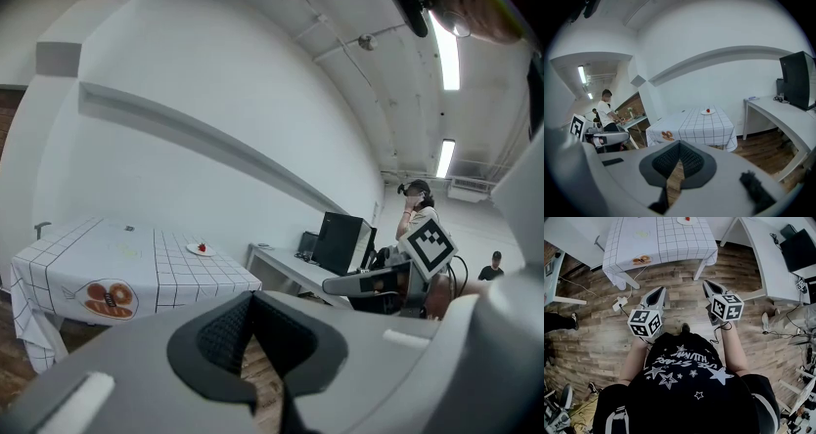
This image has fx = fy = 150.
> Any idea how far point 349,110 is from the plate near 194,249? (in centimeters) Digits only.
288.4
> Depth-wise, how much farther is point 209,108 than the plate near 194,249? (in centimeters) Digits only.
11.1
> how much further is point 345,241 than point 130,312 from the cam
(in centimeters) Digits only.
89.3
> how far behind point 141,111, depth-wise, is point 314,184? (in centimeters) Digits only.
94.5
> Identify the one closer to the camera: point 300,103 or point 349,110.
point 300,103
